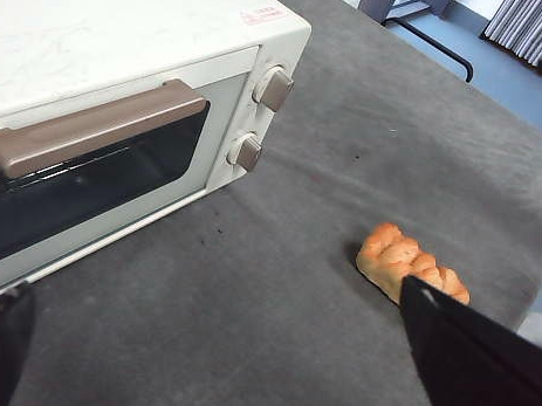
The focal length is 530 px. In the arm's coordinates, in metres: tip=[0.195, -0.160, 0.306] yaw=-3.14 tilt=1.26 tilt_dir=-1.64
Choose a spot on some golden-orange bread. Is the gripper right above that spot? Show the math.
Golden-orange bread: at (410, 262)
Where the gripper would land: below the image
Offset right in the image: about 0.242 m
Offset up in the image: about 0.264 m
Image right, in the arm's axes = (cos(yaw), sin(yaw)) = (cos(-3.14), sin(-3.14)) = (-1.000, -0.002)
Image up, in the arm's axes = (-sin(yaw), cos(yaw)) = (0.002, -1.000)
Move = offset right * image right + offset up * image up = 0.242 * (-1.000, -0.002) + 0.264 * (0.002, -1.000) = (-0.241, -0.264) m
Goal = tip + move = (0.195, -0.160) + (-0.241, -0.264) = (-0.046, -0.424) m
Length of the move = sqrt((-0.241)^2 + (-0.264)^2) = 0.357 m
Lined up (within 0.02 m)? 0.357 >= 0.02, so no
